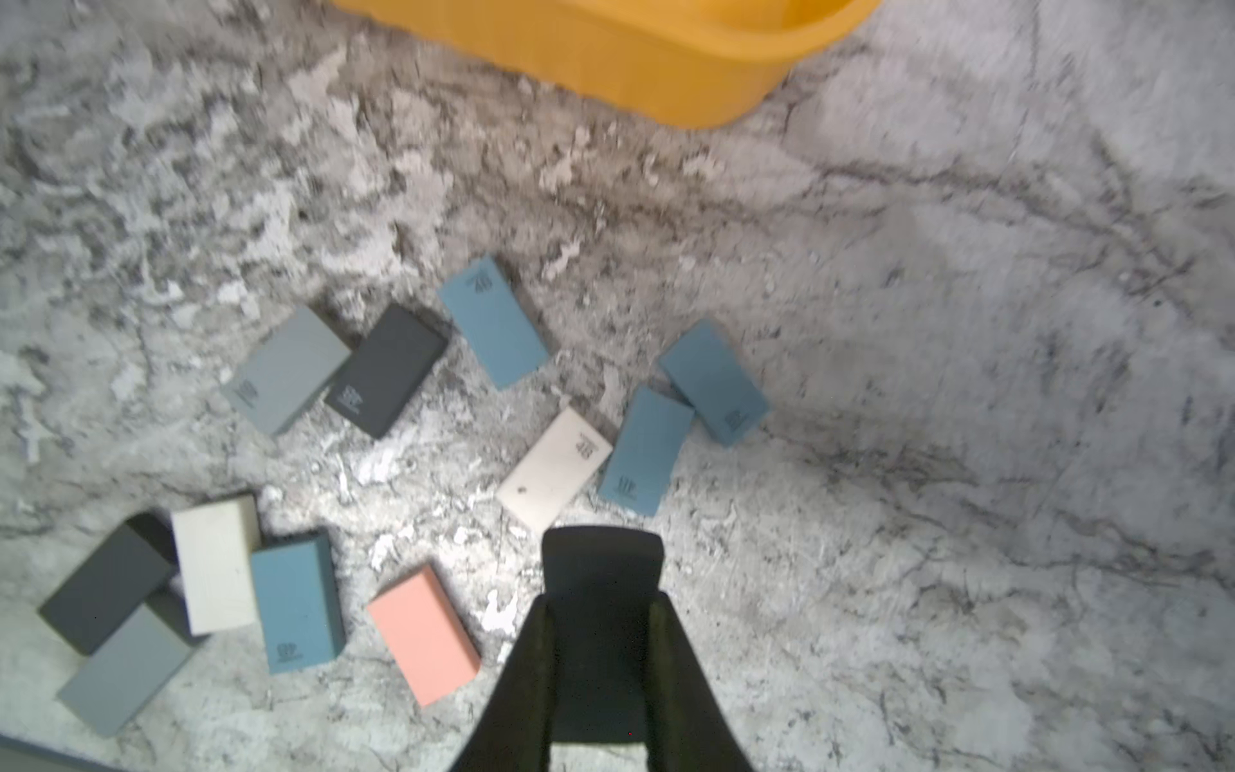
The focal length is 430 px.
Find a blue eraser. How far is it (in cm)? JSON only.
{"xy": [491, 320], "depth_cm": 17.0}
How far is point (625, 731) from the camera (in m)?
0.084
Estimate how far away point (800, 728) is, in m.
0.190
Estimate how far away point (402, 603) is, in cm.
16.9
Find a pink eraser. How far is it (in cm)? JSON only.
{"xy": [413, 615], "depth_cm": 16.9}
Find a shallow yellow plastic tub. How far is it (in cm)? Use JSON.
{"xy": [684, 60], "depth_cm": 12.8}
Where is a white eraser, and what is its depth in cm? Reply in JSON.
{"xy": [568, 454], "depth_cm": 17.3}
